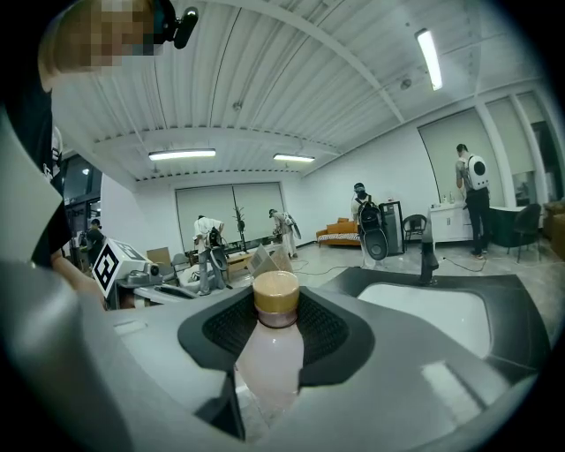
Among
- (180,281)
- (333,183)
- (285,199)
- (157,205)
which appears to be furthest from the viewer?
(285,199)

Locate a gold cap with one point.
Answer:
[275,298]

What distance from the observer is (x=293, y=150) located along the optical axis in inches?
129.47

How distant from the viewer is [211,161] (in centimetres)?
294.6

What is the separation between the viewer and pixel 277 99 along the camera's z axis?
155.1cm

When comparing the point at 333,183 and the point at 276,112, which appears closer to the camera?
the point at 276,112

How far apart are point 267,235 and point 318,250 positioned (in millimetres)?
1756

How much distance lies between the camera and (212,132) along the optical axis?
6.030 feet

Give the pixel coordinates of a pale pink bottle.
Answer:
(270, 353)

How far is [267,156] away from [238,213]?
1.769 meters

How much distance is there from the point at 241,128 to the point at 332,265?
10.272 ft

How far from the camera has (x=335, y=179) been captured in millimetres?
3953

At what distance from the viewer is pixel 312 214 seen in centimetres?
507.3

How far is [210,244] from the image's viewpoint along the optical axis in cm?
222.9

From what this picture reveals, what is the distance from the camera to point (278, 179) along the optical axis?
470.4 cm

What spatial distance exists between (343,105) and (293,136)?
3.997 ft

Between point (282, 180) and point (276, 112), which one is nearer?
point (276, 112)

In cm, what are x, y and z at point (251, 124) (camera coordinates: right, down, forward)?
(-54.2, -173.0, 200.8)

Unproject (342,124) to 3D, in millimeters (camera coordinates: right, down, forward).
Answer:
(1296, -2125, 2358)
